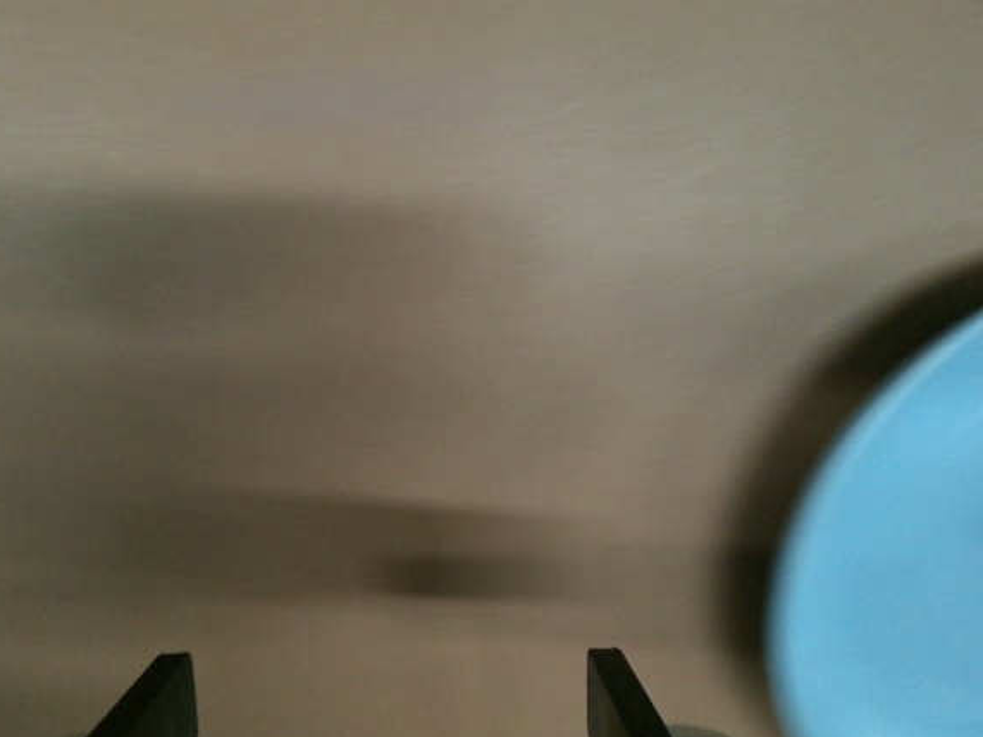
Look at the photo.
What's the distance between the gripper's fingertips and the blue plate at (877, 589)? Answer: 0.153 m.
